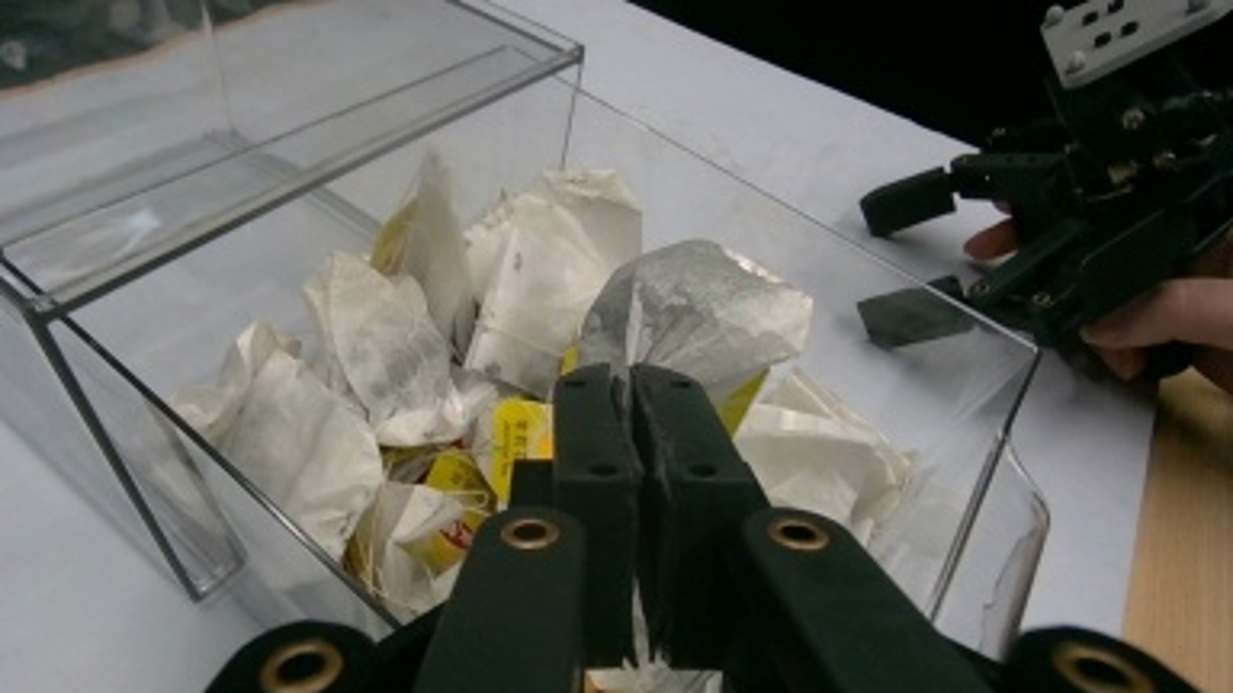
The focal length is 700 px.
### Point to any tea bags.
<402, 351>

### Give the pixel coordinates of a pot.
no pot in view

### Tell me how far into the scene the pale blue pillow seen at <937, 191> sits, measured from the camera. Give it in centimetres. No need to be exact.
not in view

